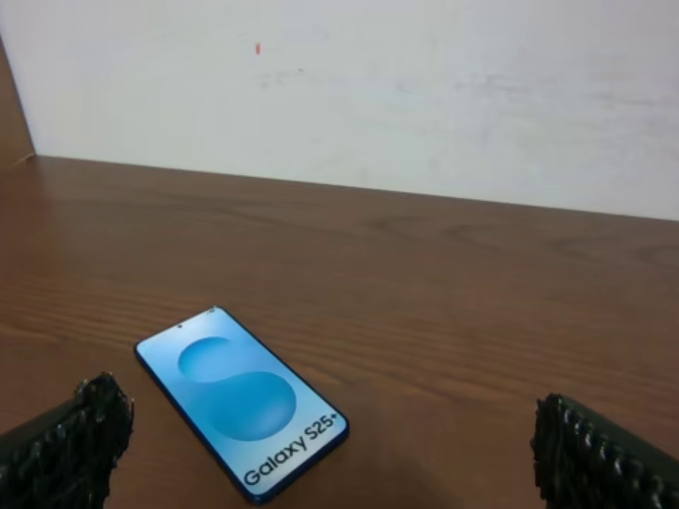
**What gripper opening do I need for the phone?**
7 cm.

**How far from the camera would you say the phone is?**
28 cm.

